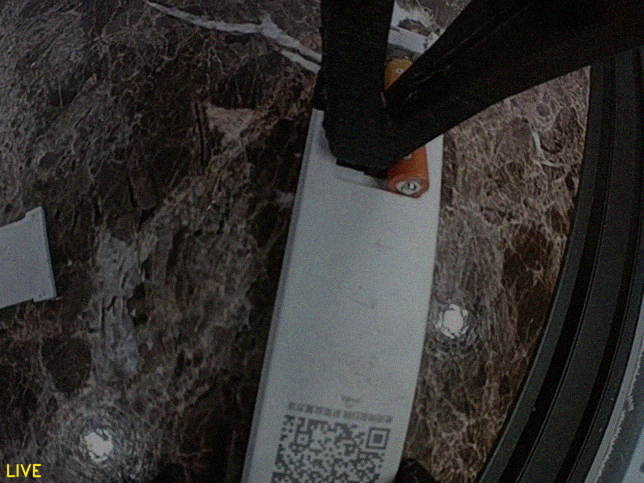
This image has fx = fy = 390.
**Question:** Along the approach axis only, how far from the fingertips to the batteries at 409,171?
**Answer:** 2.9 cm.

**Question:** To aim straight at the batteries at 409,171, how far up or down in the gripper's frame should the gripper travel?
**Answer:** 7.4 cm up.

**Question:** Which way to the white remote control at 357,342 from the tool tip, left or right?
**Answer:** Right.

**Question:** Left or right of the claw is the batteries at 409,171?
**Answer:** Right.

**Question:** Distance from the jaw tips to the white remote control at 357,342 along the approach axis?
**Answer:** 0.9 cm.

